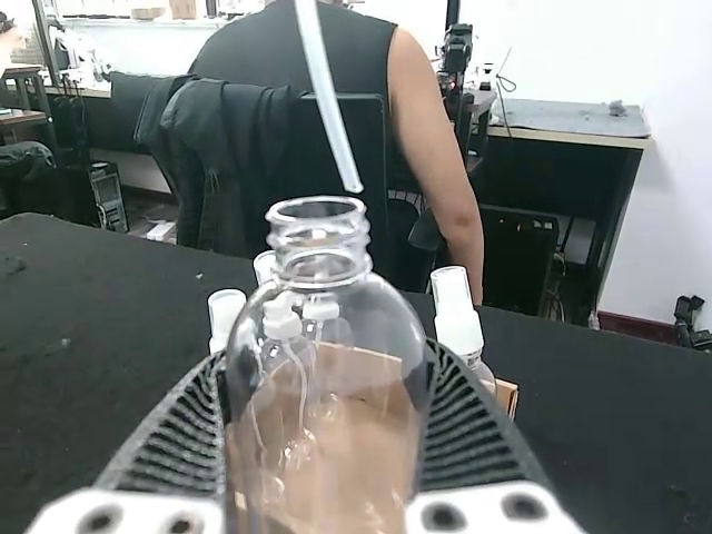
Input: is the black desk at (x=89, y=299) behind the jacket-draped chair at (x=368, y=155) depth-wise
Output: No.
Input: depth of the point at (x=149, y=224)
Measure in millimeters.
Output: Around 2307 millimeters.
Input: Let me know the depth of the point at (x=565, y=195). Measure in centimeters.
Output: Around 171.3 centimeters.
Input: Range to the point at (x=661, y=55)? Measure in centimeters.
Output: Around 151.0 centimeters.
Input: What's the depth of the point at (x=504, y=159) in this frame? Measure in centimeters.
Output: Around 171.2 centimeters.
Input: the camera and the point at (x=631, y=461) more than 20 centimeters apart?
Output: Yes.
